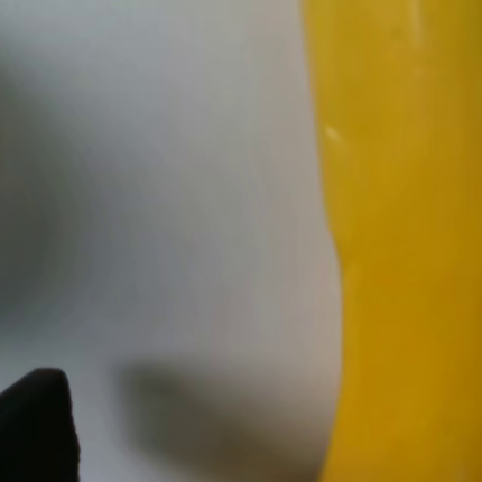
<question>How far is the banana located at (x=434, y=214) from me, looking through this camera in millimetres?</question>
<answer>Approx. 106 millimeters.</answer>
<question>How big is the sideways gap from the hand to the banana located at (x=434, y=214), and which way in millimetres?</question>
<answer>Right: 15 millimeters.</answer>
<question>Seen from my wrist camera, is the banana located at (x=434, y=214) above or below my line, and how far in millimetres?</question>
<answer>Up: 34 millimeters.</answer>
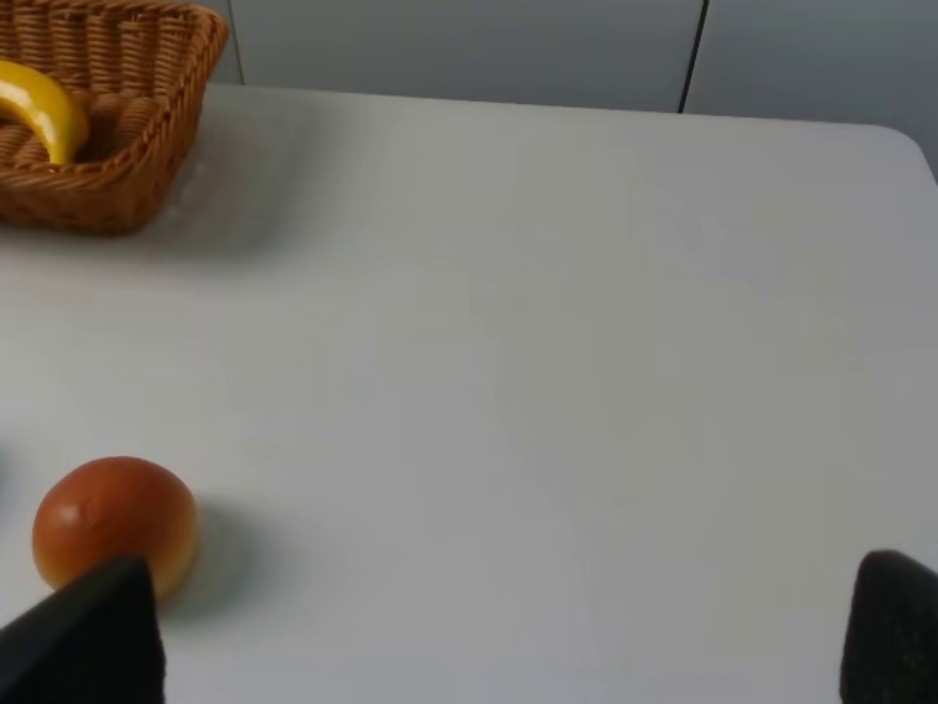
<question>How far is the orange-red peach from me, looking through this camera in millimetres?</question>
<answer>Approx. 363 millimeters.</answer>
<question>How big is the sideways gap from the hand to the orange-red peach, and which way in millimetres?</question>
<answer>Left: 147 millimeters.</answer>
